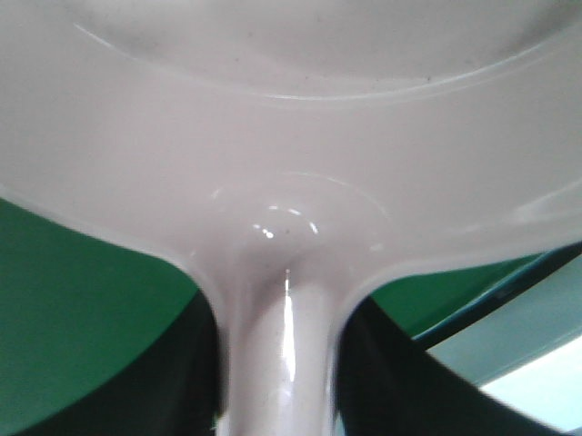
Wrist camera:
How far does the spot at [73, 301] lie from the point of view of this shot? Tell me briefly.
Approximately 27.2 centimetres.
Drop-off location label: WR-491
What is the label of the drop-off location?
WR-491
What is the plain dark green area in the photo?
It looks like a flat surface, perhaps a mat or a belt.
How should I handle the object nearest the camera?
Hold it gently by its narrow part and avoid squeezing hard, as its smooth surface may be slippery or easily scratched.
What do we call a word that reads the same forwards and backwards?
It is called a palindrome.
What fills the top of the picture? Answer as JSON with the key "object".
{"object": "wide part of a glossy, pale pinkish-white flared object"}
